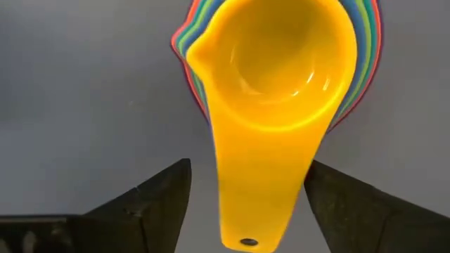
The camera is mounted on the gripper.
Is the yellow cup at (271, 56) within a radius of 0.9 inches around the gripper fingertips? (yes/no)
Answer: No.
